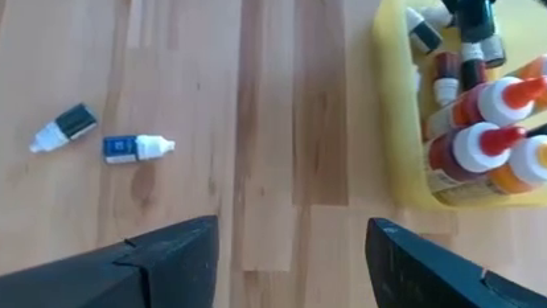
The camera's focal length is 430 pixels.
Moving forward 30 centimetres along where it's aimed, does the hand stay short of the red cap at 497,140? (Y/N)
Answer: N.
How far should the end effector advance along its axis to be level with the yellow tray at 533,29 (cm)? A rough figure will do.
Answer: 26 centimetres.
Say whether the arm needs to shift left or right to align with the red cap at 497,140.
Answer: Right.
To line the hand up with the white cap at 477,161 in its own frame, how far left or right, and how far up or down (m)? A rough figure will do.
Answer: Right by 0.11 metres, down by 0.03 metres.
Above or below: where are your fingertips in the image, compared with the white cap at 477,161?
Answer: Below.
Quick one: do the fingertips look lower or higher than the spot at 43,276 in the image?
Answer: Higher.
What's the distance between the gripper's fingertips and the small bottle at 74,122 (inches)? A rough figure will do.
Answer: 9 inches.
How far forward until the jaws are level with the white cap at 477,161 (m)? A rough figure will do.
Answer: 0.13 metres.
